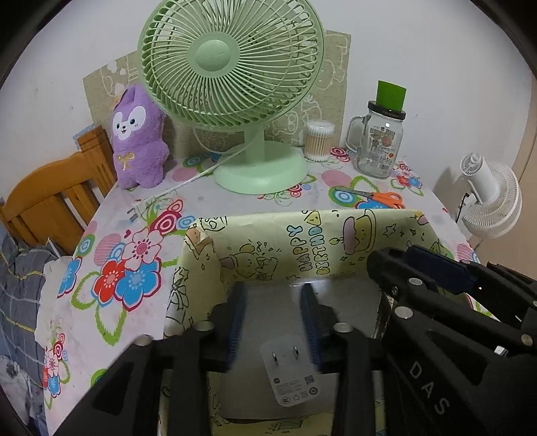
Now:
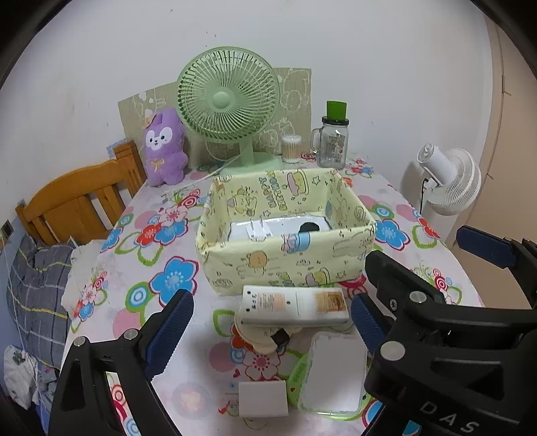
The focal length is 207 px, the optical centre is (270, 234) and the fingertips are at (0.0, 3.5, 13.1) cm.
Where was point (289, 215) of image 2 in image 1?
[330, 278]
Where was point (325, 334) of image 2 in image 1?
out of view
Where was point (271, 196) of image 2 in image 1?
[305, 256]
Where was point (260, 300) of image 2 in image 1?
out of view
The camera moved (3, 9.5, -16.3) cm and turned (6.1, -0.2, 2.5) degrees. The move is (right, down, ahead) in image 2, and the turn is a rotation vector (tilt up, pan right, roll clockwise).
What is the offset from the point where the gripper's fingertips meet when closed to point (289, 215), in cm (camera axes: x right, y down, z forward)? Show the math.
In image 1: (330, 278)
Lens distortion: small
Corrected for the turn = (330, 278) rotated by (-6.1, 0.2, -2.5) degrees = (335, 299)
Parallax in y = 299 − 215 = 84 px
Pixels from centre = 299 − 234 = 65 px
Depth = (focal length × move down − pixels from centre × move ahead) / parallax = (207 × 9.5 − 65 × (-16.3)) / 84 = (1966.5 − (-1059.5)) / 84 = 3026 / 84 = 36.0 cm
Right of the camera = (x − centre x) × depth / focal length = (289 − 270) × 36.0 / 207 = 3.3 cm
Down from the camera = (y − centre y) × depth / focal length = (215 − 234) × 36.0 / 207 = -3.3 cm
From the fingertips = (right, down, depth) − fingertips = (3.3, -3.3, 36.0) − (0.0, 3.5, 13.1) = (3.3, -6.8, 22.9) cm
If I closed now, would that point be between the fingertips? no
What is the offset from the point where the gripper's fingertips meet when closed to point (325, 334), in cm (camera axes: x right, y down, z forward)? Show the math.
In image 1: out of view, so can't triangulate
Estimated depth ≈ 18.1 cm
Right of the camera ≈ 5.4 cm
Down from the camera ≈ 9.9 cm
From the fingertips = (right, down, depth) − fingertips = (5.4, 9.9, 18.1) − (0.0, 3.5, 13.1) = (5.4, 6.4, 5.0) cm
If I closed now, would that point be between the fingertips? no
